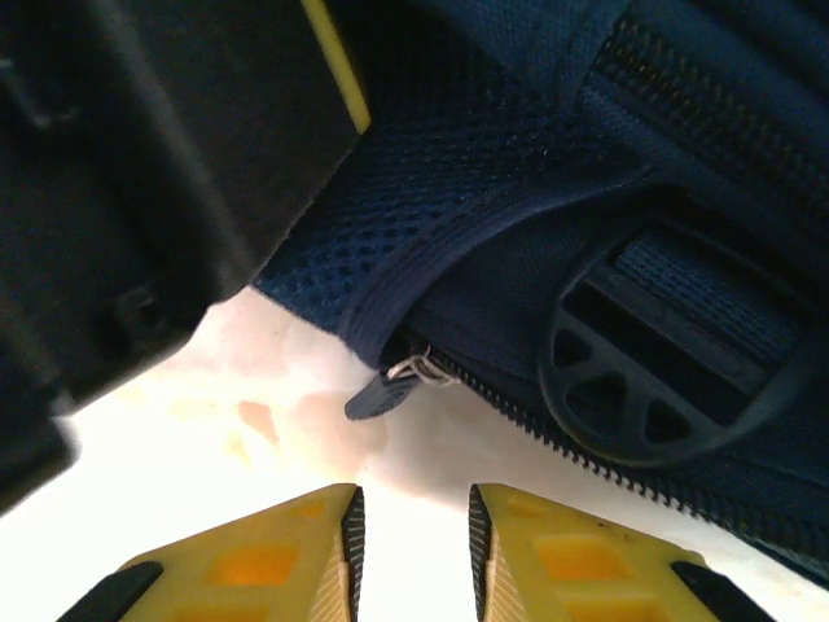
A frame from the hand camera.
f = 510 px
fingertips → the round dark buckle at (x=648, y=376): 1.9 inches
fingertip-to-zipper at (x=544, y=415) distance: 1.2 inches
